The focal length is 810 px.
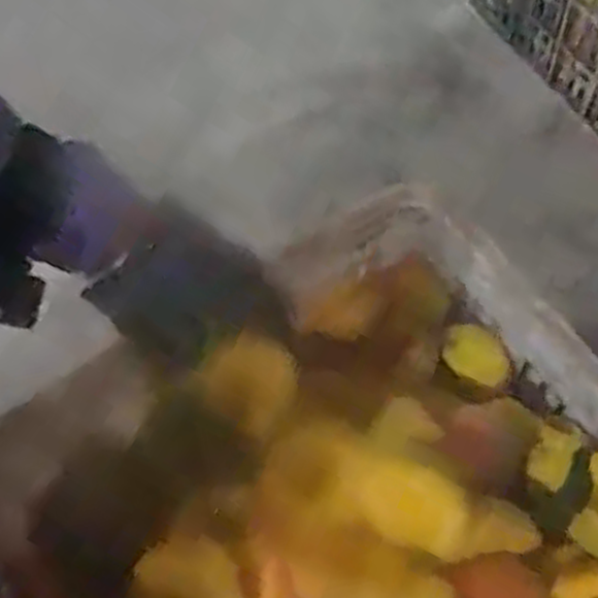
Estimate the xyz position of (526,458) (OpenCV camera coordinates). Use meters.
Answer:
(0.142, 0.099, 0.509)

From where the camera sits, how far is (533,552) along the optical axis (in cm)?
49.6

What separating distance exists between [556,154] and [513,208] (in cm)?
8.7

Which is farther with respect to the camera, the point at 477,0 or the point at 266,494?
the point at 477,0

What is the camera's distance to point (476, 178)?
0.91 metres

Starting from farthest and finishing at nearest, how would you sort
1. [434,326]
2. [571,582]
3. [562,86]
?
[562,86] > [434,326] > [571,582]

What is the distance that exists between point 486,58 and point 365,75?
150 mm

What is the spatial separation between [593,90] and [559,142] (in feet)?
0.25

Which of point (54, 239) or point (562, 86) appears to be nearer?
point (54, 239)

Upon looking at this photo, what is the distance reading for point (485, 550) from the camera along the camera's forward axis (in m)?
0.47

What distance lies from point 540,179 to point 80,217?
1.920 ft

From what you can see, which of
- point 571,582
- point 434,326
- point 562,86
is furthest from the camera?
point 562,86

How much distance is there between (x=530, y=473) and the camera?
0.51 m

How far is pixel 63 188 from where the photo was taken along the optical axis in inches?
18.59

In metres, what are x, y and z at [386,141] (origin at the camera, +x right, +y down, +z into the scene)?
(0.102, -0.185, 0.942)

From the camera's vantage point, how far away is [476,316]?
1.907ft

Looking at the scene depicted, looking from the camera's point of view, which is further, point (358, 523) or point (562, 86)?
point (562, 86)

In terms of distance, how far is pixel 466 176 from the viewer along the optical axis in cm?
91.4

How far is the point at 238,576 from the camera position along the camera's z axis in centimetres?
46.9

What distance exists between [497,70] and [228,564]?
690 mm

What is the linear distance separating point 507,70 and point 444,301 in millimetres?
479

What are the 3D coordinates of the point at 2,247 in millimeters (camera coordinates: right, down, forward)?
(-162, -30, 477)

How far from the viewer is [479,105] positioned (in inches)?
37.30
